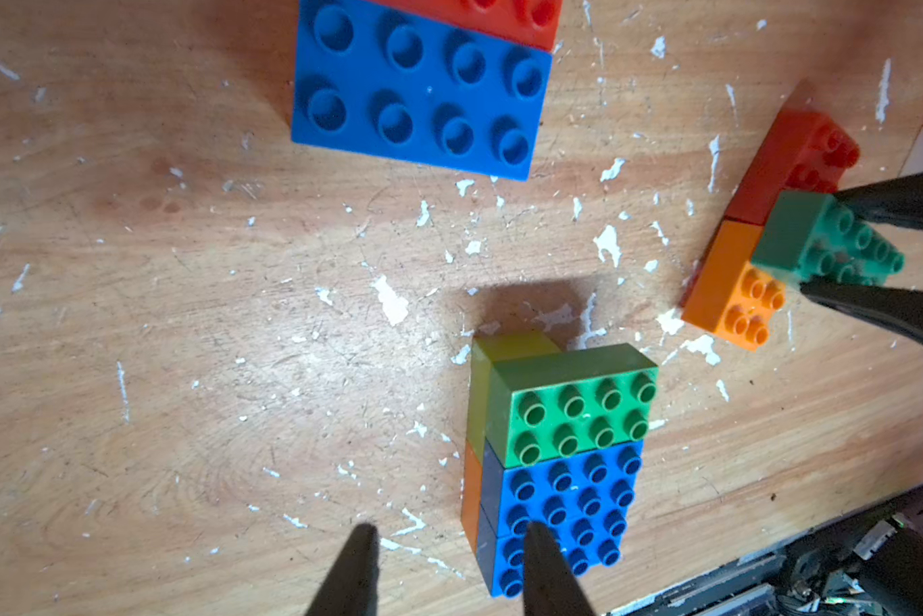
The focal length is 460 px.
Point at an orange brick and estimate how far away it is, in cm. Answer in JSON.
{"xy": [733, 303], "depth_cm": 20.4}
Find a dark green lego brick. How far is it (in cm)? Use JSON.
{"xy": [566, 401], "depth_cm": 16.2}
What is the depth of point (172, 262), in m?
0.144
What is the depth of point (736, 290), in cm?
20.2
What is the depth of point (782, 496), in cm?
32.0
